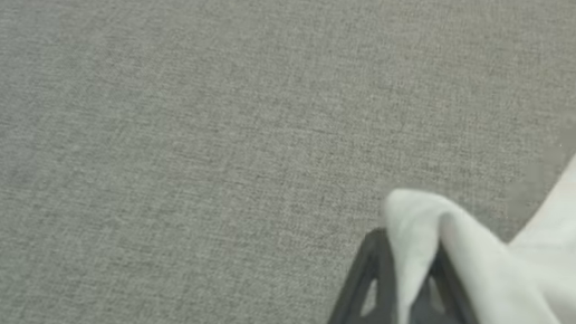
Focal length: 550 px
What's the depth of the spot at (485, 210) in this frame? about 169 mm
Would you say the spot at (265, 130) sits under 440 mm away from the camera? yes
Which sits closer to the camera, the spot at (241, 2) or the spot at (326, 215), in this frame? the spot at (326, 215)
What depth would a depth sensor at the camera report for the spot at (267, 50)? about 230 mm
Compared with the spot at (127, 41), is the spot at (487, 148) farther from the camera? no
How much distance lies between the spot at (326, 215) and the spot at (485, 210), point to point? about 52 mm
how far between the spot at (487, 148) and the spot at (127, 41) about 150 mm
